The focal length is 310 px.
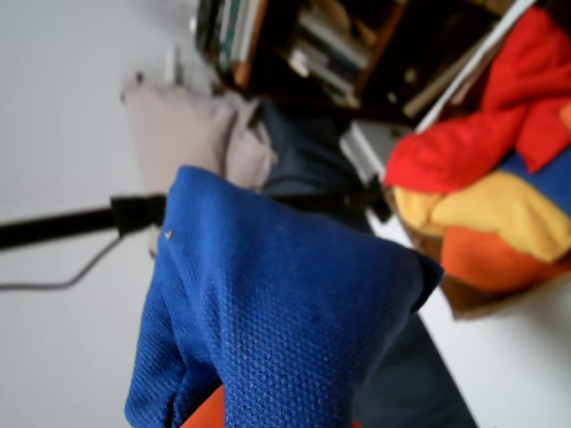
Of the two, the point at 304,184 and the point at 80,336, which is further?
the point at 80,336

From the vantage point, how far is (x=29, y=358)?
115.0 cm

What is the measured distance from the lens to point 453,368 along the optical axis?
34.6 cm

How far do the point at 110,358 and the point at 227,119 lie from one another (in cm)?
108.1

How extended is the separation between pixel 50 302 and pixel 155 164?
684 mm

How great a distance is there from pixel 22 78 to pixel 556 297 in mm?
1795

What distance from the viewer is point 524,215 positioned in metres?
0.205

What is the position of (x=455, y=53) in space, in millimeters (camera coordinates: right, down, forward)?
(500, -482, 903)

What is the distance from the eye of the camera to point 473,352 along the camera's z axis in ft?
1.067

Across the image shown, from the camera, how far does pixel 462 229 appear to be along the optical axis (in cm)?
24.9

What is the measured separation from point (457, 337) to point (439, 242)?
12.1 centimetres

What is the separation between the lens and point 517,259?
213 mm

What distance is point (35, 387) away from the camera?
45.21 inches

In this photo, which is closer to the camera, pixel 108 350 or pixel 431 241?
pixel 431 241

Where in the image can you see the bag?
(285, 322)

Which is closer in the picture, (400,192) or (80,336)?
(400,192)

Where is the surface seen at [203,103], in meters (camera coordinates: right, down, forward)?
(-0.330, -0.475, 1.278)

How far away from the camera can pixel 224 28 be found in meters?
0.755
